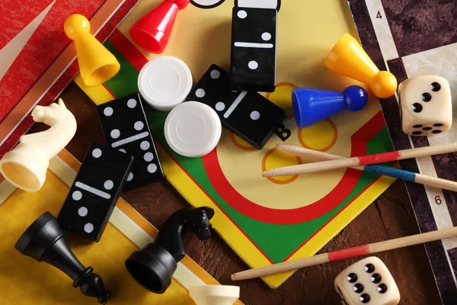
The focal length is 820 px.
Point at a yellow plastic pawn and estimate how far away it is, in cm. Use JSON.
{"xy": [359, 67], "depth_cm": 25.8}
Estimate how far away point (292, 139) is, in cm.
26.5
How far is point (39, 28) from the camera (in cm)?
25.9
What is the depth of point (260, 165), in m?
0.264
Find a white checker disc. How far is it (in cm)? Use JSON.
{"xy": [164, 82], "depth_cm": 26.4}
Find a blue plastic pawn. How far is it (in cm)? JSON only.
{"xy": [324, 104], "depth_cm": 25.7}
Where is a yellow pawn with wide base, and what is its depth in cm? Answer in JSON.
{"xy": [90, 52], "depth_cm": 25.8}
